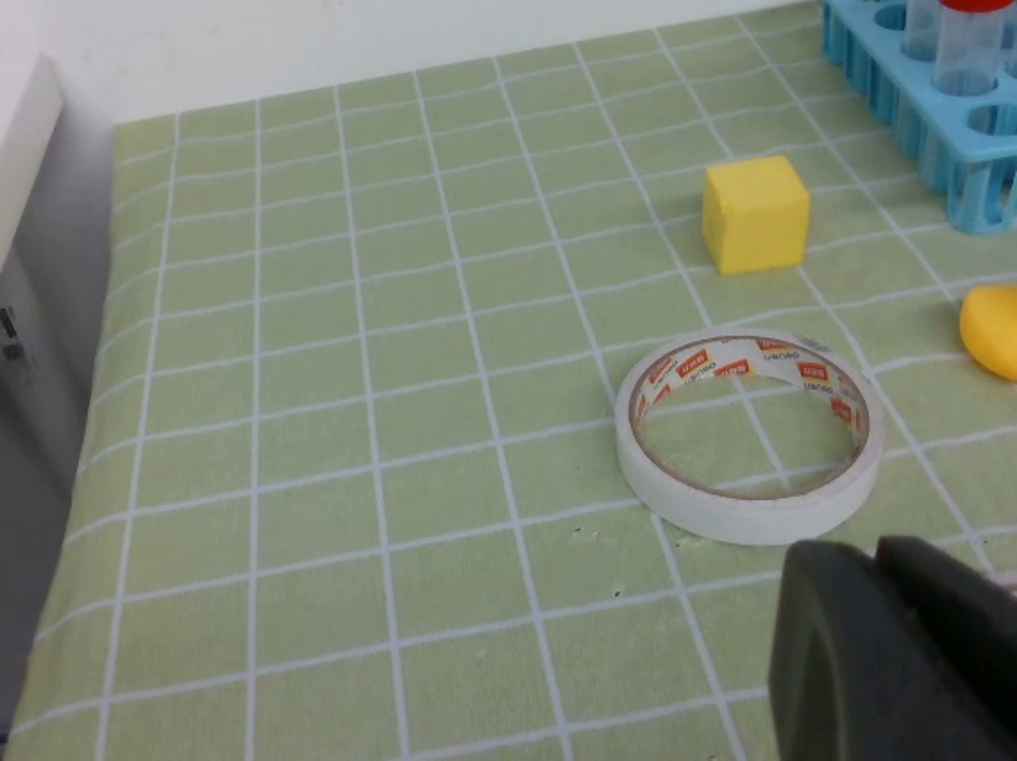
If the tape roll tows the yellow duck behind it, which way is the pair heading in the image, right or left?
left
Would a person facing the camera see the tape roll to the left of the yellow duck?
no
